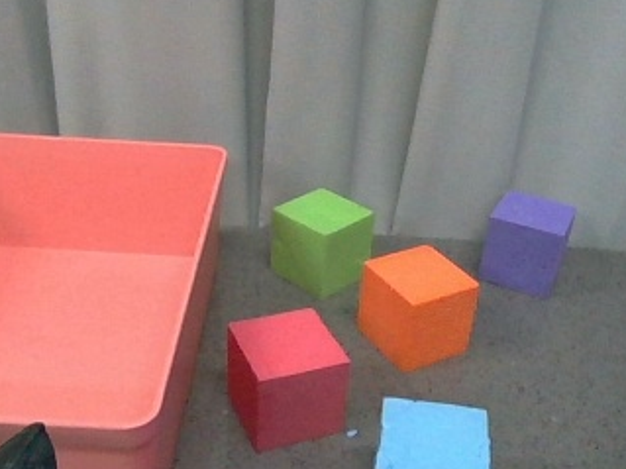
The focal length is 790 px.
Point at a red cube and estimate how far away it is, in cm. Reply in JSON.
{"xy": [287, 364], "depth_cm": 47.0}
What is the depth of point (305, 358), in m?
0.48
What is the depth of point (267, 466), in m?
0.48
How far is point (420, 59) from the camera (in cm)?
68.6
